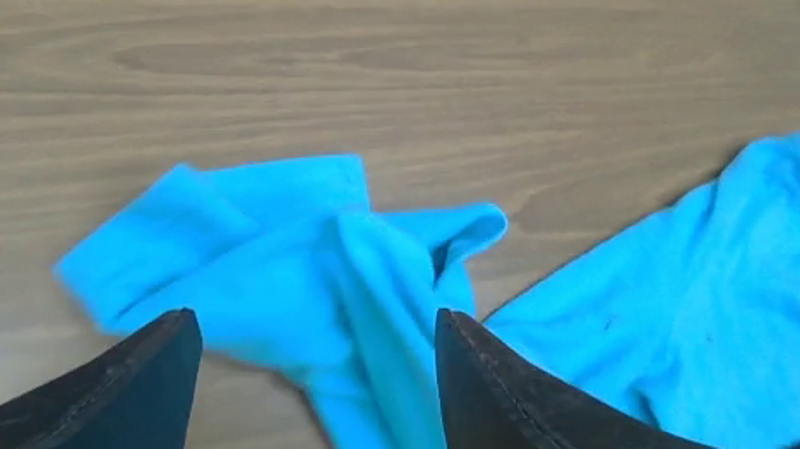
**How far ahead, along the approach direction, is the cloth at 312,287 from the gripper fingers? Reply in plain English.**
For the fingertips to be even with the cloth at 312,287, the arm must advance 8.5 cm.

